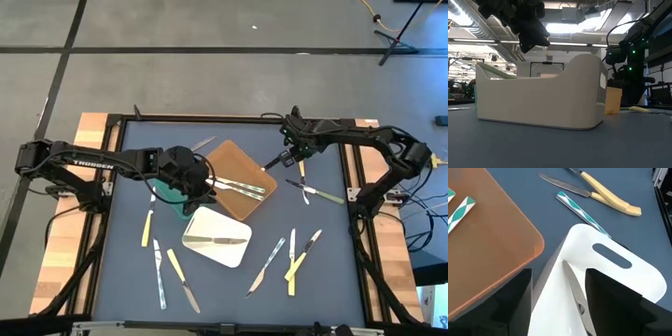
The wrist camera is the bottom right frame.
The white tray at pixel x=617, y=267: how far in front of the fingers, along the direction the hand points? Give it in inches. Just the number. 6
Operator question: is the white tray at pixel x=617, y=267 to the gripper's left in this view? (yes/no) No.
